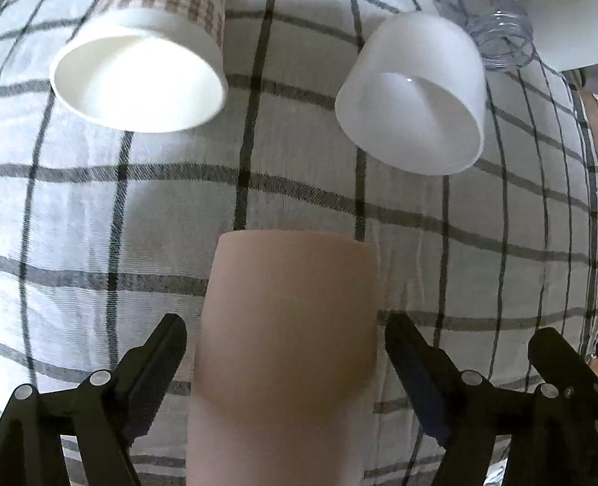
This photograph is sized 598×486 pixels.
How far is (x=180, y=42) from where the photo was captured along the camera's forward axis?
0.075m

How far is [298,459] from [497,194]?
0.651 feet

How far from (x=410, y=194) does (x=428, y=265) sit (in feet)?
0.136

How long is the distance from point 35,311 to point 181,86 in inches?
5.45

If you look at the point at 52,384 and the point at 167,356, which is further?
the point at 52,384

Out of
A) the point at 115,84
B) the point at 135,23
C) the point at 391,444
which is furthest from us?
the point at 391,444

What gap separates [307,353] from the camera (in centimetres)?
8.2

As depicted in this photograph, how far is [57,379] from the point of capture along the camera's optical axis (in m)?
0.113

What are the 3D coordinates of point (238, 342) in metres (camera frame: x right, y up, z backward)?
(-0.017, -0.029, -0.083)

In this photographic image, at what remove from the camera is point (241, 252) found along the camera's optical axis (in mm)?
90

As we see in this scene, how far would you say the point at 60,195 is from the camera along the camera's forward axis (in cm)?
11.7

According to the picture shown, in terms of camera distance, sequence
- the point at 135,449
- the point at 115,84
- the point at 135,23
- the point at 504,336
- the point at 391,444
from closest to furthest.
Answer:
1. the point at 135,23
2. the point at 115,84
3. the point at 135,449
4. the point at 391,444
5. the point at 504,336

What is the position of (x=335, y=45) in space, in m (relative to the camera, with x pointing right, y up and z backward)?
(0.023, 0.118, -0.152)

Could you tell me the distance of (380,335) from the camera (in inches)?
5.95

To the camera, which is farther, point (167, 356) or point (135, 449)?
point (135, 449)

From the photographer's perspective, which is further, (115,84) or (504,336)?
(504,336)

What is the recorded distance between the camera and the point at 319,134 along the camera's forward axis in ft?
0.485

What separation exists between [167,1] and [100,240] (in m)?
0.110

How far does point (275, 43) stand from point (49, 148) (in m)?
0.141

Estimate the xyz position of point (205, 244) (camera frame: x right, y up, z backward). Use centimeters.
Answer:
(-4.3, -0.1, -13.5)

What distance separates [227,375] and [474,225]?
16.7 cm

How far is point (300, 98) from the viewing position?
0.480ft

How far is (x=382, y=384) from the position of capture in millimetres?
151
